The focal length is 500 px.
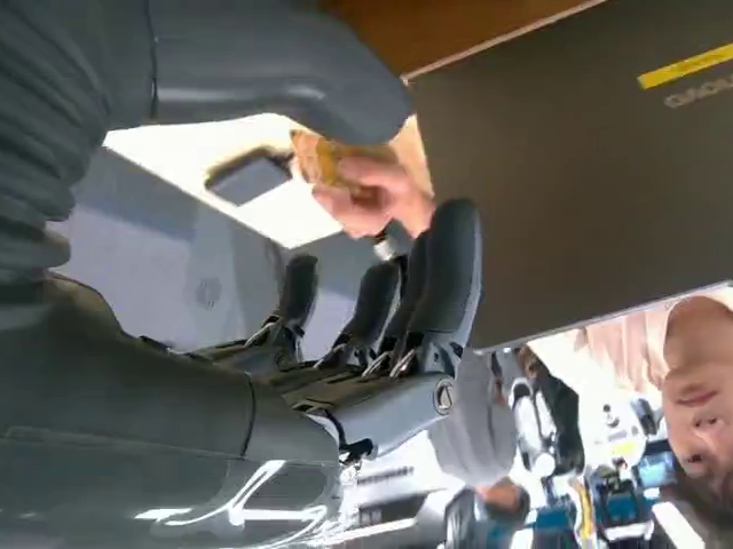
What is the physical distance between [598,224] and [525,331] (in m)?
0.076

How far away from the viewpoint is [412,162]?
560 mm

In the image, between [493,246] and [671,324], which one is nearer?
[493,246]

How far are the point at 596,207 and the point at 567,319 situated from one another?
0.238 ft

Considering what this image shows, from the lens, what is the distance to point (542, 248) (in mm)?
276

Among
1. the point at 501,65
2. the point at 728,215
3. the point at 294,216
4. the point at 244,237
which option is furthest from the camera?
the point at 244,237

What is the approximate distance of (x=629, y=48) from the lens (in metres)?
0.322

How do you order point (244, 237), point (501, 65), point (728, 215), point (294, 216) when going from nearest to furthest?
1. point (728, 215)
2. point (501, 65)
3. point (294, 216)
4. point (244, 237)

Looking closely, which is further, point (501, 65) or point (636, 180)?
point (501, 65)

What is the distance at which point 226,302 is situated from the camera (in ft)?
5.175

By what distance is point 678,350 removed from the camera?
0.685 m

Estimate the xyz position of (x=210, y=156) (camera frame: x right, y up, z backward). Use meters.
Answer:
(-0.139, 0.107, -0.458)

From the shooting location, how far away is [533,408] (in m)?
2.145

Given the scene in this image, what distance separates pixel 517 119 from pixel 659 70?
0.309 feet

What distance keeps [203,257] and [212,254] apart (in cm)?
3.1

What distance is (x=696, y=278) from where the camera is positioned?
23.4 centimetres

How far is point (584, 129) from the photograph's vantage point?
0.999 feet

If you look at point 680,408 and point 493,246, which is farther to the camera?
point 680,408

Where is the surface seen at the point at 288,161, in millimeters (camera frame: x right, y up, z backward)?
(-75, 110, -493)

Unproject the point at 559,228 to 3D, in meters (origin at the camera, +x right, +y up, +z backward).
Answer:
(0.112, 0.027, -0.278)

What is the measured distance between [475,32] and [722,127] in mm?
178

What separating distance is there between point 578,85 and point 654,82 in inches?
1.83

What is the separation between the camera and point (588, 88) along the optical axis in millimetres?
319
